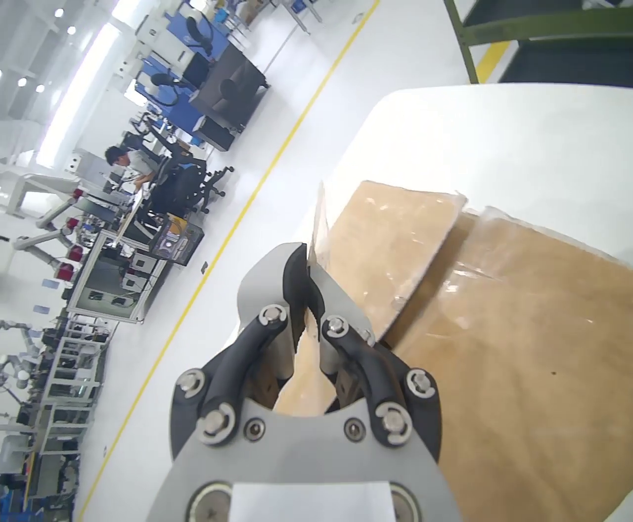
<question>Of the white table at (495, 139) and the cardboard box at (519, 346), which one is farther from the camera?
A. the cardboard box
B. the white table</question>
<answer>B</answer>
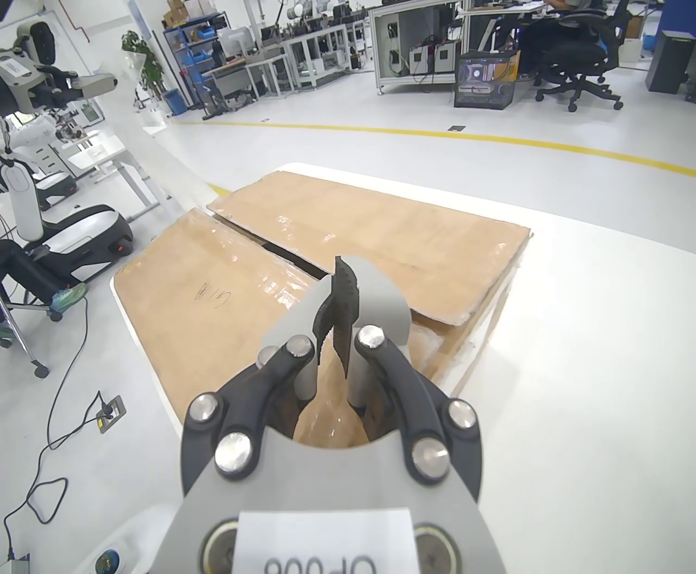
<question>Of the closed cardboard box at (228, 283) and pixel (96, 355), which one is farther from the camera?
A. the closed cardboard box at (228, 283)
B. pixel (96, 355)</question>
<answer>B</answer>
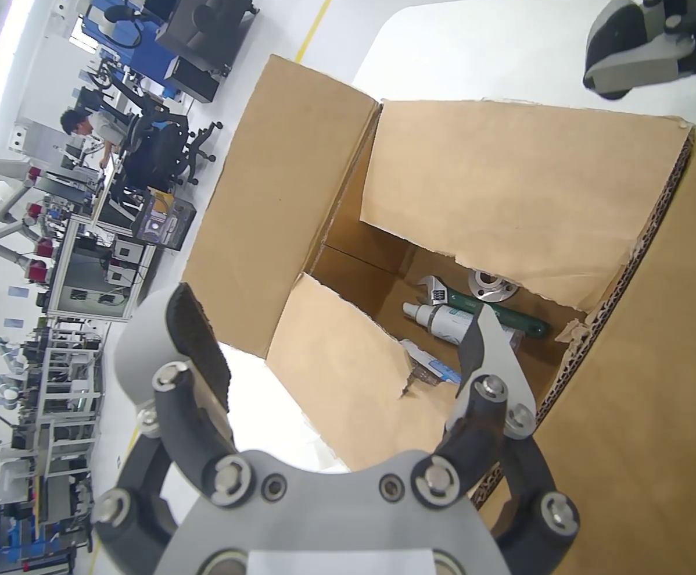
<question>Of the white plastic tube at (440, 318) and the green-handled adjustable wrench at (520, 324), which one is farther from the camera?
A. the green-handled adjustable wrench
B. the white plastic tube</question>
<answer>B</answer>
